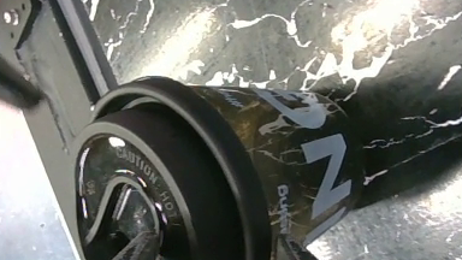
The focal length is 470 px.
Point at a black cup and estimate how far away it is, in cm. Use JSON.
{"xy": [221, 170], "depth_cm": 14.0}
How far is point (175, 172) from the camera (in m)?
0.136
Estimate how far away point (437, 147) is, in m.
0.189
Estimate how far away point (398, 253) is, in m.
0.212
